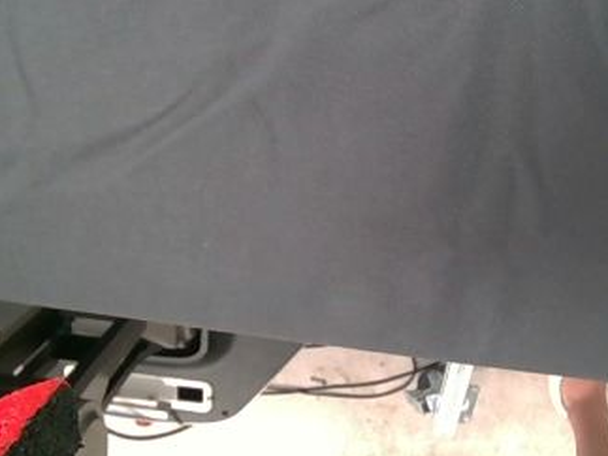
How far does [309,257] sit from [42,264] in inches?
3.80

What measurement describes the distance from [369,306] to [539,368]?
0.070 meters

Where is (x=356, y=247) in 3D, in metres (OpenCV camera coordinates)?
(0.019, 0.007, 0.251)

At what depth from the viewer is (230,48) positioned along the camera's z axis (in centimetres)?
22.0

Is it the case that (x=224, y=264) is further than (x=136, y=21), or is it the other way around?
(x=224, y=264)

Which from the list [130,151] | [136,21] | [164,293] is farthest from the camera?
[164,293]

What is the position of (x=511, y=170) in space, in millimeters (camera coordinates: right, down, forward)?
(67, -19, 230)

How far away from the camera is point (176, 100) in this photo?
23.1cm

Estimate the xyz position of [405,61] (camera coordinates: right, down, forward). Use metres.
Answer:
(0.031, -0.050, 0.216)

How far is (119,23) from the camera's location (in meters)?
0.220

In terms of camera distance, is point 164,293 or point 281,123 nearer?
point 281,123

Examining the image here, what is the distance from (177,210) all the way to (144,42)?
0.057 m

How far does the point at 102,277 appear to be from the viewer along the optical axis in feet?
0.880

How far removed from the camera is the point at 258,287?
0.866 feet

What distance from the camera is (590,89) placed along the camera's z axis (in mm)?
214

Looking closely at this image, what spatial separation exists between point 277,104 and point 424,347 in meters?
0.107

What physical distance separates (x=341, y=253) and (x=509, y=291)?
6.1 cm

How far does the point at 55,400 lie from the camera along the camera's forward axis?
0.293 ft

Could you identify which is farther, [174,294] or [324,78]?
[174,294]

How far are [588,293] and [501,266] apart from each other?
33 millimetres

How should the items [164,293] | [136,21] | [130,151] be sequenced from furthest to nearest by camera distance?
1. [164,293]
2. [130,151]
3. [136,21]

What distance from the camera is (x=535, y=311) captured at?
25.7cm

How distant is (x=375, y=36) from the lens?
214mm
